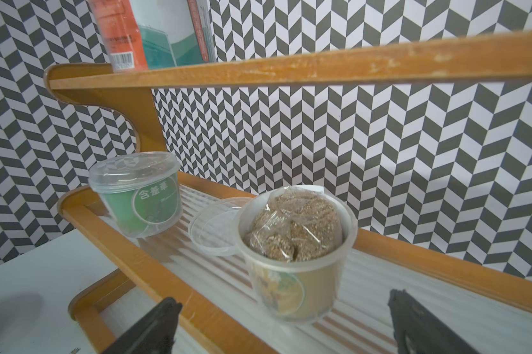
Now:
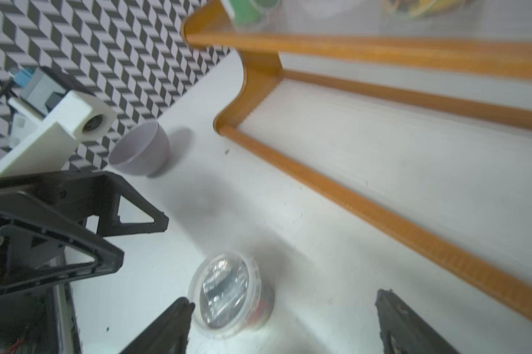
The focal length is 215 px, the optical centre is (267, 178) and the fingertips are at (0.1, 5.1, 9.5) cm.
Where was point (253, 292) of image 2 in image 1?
out of view
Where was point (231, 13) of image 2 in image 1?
[112, 215]
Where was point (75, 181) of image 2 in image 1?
out of view
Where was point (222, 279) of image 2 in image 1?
out of view
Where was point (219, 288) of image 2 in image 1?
out of view
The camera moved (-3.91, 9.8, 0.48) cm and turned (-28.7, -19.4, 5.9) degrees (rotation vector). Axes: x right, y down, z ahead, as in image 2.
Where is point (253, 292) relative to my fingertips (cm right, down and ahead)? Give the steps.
Match in image 1: out of view, so can't triangulate
Depth ≈ 17.6 cm
Right of the camera ≈ -1.1 cm
Down from the camera ≈ 8.7 cm
From the fingertips = (right, down, depth) - fingertips = (-1.1, 8.7, 17.6) - (0.1, 5.1, 9.5) = (-1.2, 3.6, 8.1) cm
Between the fingers? no
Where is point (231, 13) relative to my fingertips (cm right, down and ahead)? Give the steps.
Match in image 1: (112, 215)
Lens distortion: small, but non-square pixels can throw off triangulation
Depth ≈ 23.6 cm
Right of the camera ≈ -3.9 cm
Down from the camera ≈ -17.0 cm
From the fingertips = (right, down, depth) - fingertips = (-3.9, -17.0, 23.6) - (0.1, 5.1, 9.5) = (-4.0, -22.1, 14.1) cm
Between the fingers? no
